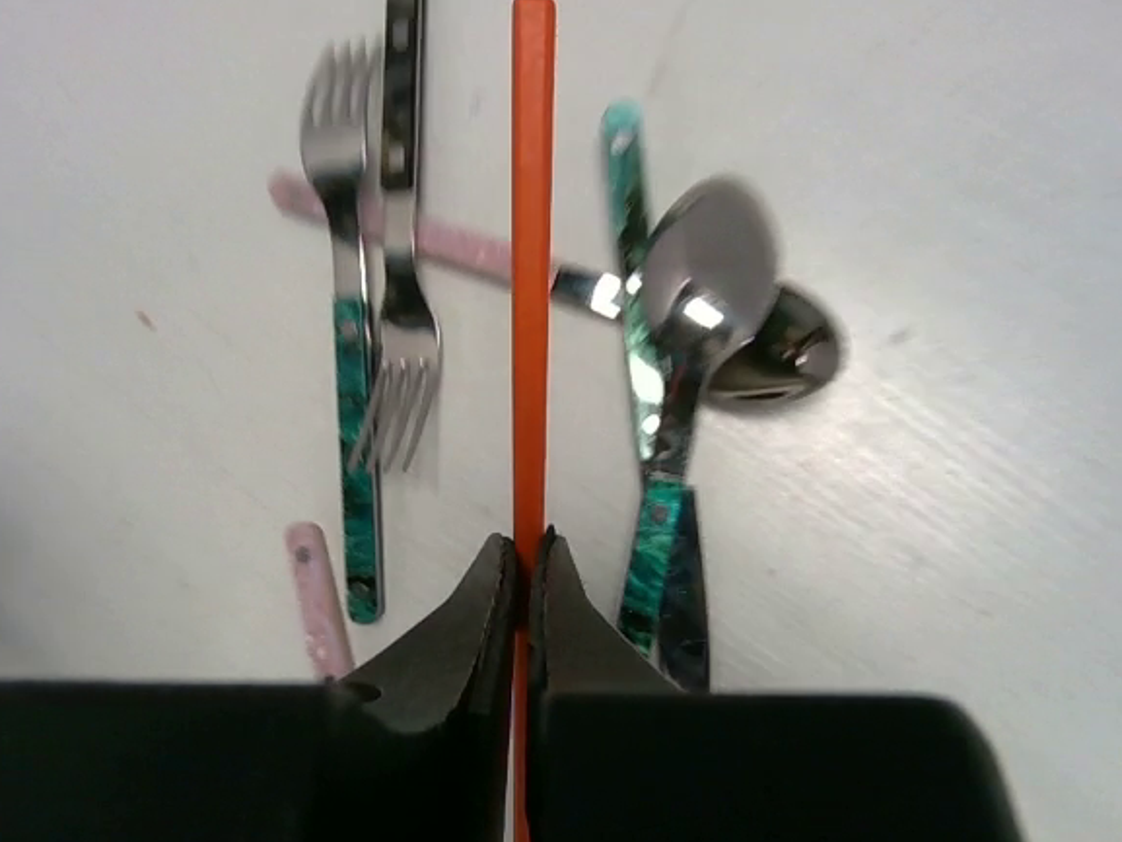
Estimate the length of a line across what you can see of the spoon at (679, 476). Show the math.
Physical size ≈ 15.3 cm
Edges: (655, 645), (722, 177)
Size in the image = √((722 − 655)² + (645 − 177)²) = 473 px
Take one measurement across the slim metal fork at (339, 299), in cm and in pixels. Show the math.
Physical size ≈ 20.8 cm
Edges: (335, 50), (346, 610)
Size in the image = √((346 − 335)² + (610 − 50)²) = 560 px
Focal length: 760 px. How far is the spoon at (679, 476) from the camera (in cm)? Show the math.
Distance from the camera = focal length × physical size ÷ size in the image = 760 × 15.3 ÷ 473 = 24.6 cm
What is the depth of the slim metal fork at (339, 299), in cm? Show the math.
Distance from the camera = focal length × physical size ÷ size in the image = 760 × 20.8 ÷ 560 = 28.2 cm
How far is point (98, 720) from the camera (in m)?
0.033
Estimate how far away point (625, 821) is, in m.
0.030
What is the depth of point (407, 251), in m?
0.263
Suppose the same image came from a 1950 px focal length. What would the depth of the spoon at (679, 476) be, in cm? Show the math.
Distance from the camera = focal length × physical size ÷ size in the image = 1950 × 15.3 ÷ 473 = 63.1 cm
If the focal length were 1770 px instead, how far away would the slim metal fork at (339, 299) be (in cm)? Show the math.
Distance from the camera = focal length × physical size ÷ size in the image = 1770 × 20.8 ÷ 560 = 65.7 cm
